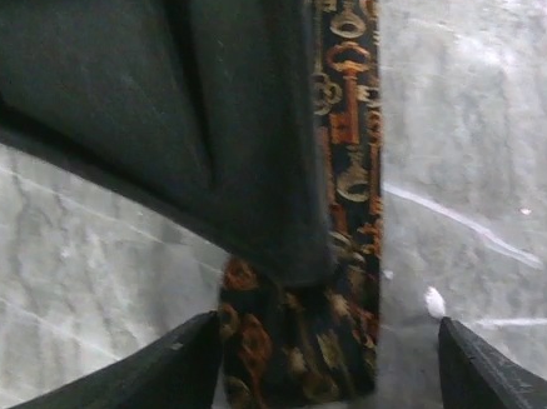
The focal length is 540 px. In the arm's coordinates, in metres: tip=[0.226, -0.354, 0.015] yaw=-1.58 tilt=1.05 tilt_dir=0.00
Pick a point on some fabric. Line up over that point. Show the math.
Fabric: at (299, 333)
Where the gripper would land: (329, 330)
Offset right in the image ≈ -0.006 m
Offset up in the image ≈ -0.001 m
Image right, in the arm's axes = (cos(yaw), sin(yaw)) = (cos(-1.58), sin(-1.58)) = (-0.009, -1.000)
Image up, in the arm's axes = (-sin(yaw), cos(yaw)) = (1.000, -0.009)
Move = offset right · image right + offset up · image up = -0.006 · (-0.009, -1.000) + (-0.001) · (1.000, -0.009) = (-0.001, 0.006) m
Goal = tip + move = (0.226, -0.354) + (-0.001, 0.006) = (0.225, -0.348) m
Length of the move = √((-0.001)² + 0.006²) = 0.006 m
Lined up already (within 0.02 m)? 0.006 < 0.02, so yes
